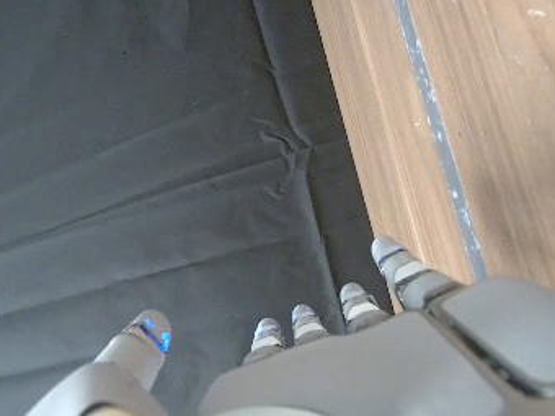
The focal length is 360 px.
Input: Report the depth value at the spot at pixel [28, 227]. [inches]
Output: The spot at pixel [28, 227] sits about 20.4 inches away.
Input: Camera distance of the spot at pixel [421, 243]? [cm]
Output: Approximately 31.9 centimetres.
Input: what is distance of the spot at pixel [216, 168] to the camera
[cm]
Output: Approximately 51.7 centimetres.
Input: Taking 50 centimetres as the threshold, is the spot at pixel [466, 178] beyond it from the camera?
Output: No.
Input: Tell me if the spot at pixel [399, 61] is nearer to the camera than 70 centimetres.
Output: Yes.
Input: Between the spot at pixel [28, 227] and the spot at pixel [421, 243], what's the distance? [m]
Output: Around 0.534 metres, point to point.
